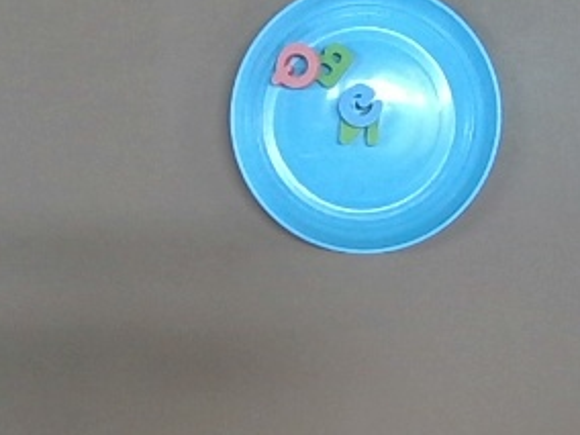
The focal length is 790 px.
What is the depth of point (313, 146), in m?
0.598
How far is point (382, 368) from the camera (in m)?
0.624
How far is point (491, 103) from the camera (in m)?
0.576
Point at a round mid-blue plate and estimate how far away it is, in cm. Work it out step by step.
Location: (366, 94)
Edge pixels: (231, 117), (501, 117)
Span in pixels = 501 - 231 = 270 px
Physical span ≈ 19.7 cm
Depth = focal length × physical span / span in pixels = 790 × 19.7 / 270 = 57.6 cm
